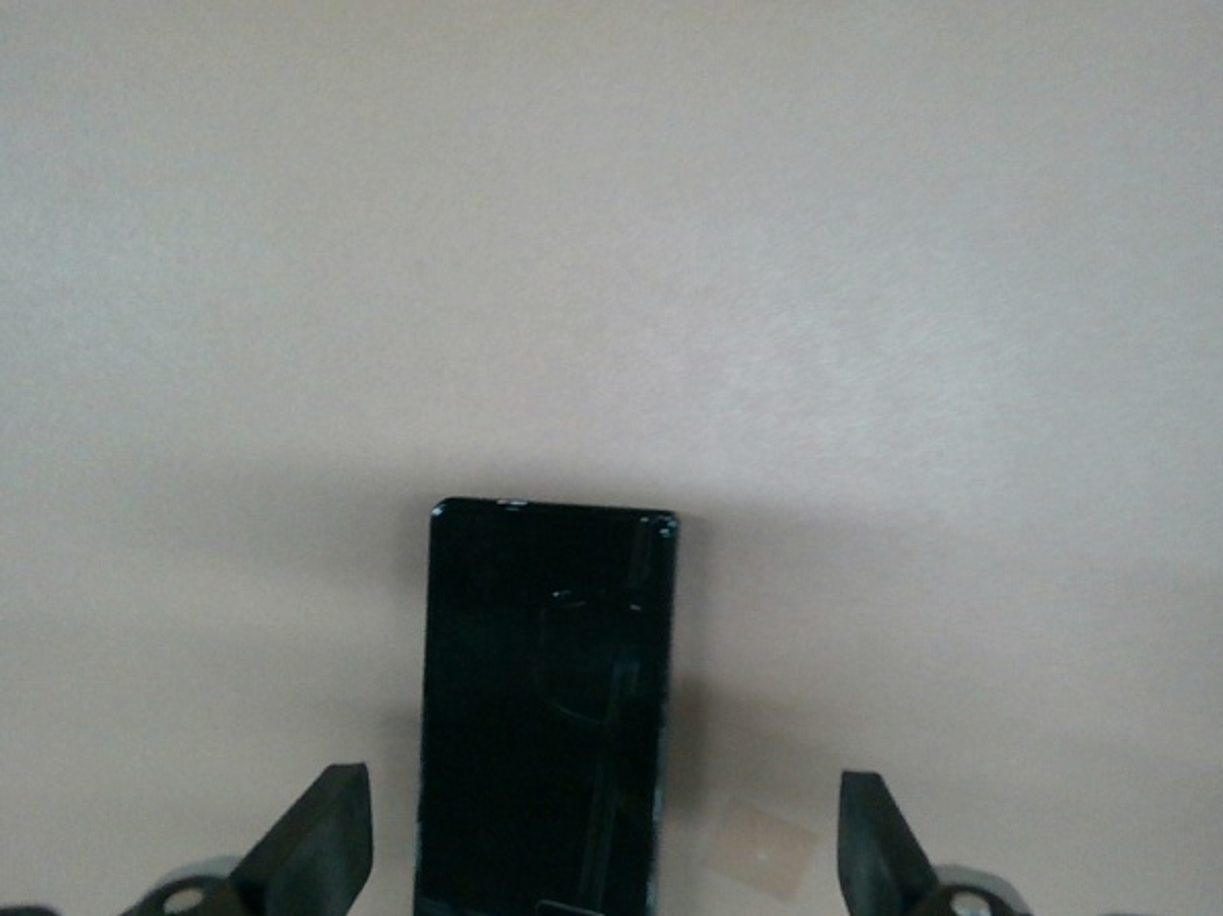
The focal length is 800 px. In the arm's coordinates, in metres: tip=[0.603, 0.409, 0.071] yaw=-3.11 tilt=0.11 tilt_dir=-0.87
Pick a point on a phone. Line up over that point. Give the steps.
Phone: at (546, 729)
Spot straight below the gripper: (635, 712)
Error right in the image ≈ -0.025 m
Error up in the image ≈ -0.006 m
Image right, in the arm's axes = (cos(yaw), sin(yaw)) = (cos(-3.11), sin(-3.11)) = (-1.000, -0.032)
Image up, in the arm's axes = (-sin(yaw), cos(yaw)) = (0.032, -1.000)
Move = error right × image right + error up × image up = -0.025 × (-1.000, -0.032) + (-0.006) × (0.032, -1.000) = (0.025, 0.007) m
New position = tip + move = (0.603, 0.409) + (0.025, 0.007) = (0.628, 0.416) m
Length of the move = √(0.025² + 0.007²) = 0.026 m
Lined up before moving (within 0.02 m)? 0.026 ≥ 0.02, so no
